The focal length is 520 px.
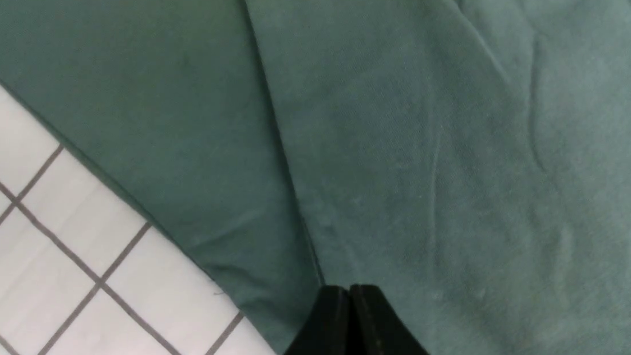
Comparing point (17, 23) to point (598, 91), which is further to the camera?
point (17, 23)

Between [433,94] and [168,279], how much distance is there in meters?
0.115

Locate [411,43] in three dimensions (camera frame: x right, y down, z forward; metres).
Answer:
(0.035, -0.048, 0.186)

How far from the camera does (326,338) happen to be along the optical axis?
0.292 ft

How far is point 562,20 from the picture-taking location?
17.9cm

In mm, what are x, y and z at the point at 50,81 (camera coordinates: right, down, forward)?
(-103, -37, 207)

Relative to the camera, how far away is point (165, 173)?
194 millimetres

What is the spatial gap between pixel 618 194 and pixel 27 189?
21.1 cm

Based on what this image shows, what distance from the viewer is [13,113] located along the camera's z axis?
209mm

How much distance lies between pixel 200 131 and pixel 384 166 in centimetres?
7.0

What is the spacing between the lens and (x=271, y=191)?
18.8 cm

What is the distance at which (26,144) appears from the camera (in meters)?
0.206

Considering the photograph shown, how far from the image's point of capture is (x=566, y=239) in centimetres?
16.7

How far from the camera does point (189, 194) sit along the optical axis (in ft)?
0.628

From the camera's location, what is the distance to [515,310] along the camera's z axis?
166 mm

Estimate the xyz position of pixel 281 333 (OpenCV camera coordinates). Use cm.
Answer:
(-1.2, 5.4, 17.8)

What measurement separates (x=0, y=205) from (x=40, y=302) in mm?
41

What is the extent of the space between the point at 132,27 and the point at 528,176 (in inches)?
6.18

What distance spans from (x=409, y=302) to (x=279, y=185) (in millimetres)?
61
